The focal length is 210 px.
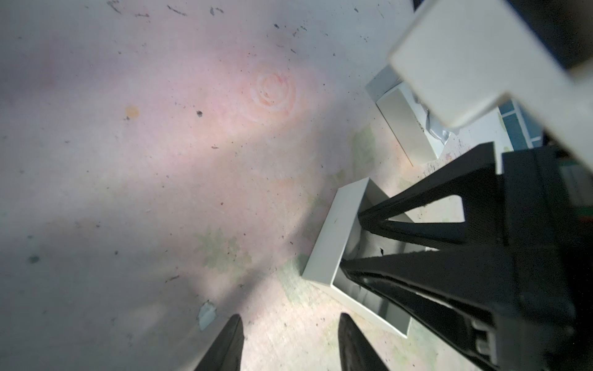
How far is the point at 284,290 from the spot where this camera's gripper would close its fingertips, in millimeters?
33

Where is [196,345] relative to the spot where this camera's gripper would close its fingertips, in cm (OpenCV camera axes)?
(-4.6, 1.7, 0.7)

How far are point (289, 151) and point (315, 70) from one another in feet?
0.235

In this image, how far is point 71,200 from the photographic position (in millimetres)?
88

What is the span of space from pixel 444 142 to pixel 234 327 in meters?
0.233

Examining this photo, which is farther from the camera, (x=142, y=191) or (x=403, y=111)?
(x=403, y=111)

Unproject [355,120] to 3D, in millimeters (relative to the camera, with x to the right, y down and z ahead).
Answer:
(57, -63, 180)

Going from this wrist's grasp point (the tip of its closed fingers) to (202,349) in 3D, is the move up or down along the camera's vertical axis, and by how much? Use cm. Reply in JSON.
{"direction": "down", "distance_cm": 1.9}

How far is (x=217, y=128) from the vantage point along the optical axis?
0.399 ft

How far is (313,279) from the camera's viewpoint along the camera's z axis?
0.126 m

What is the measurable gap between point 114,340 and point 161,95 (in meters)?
0.110

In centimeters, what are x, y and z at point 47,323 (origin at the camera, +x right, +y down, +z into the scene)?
(-9.4, 4.5, 8.0)

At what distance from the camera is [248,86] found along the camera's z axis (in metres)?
0.135

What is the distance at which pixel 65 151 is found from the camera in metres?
0.089

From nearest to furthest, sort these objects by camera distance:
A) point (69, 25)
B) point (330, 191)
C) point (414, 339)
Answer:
point (69, 25)
point (330, 191)
point (414, 339)

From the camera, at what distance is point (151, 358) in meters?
0.094

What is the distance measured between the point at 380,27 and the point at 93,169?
270mm

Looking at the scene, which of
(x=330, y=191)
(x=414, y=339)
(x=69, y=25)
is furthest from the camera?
(x=414, y=339)

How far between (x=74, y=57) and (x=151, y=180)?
2.37 inches

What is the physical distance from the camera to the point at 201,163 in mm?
115

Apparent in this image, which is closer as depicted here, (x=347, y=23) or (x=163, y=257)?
(x=163, y=257)

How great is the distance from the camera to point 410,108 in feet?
0.600

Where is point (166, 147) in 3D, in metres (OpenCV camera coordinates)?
(-0.064, -0.025, 0.108)

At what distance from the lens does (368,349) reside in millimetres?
71

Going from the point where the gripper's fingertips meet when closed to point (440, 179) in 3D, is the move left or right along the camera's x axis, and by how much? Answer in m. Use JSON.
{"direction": "right", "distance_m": 0.079}

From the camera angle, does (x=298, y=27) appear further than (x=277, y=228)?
Yes

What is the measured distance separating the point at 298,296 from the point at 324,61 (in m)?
0.171
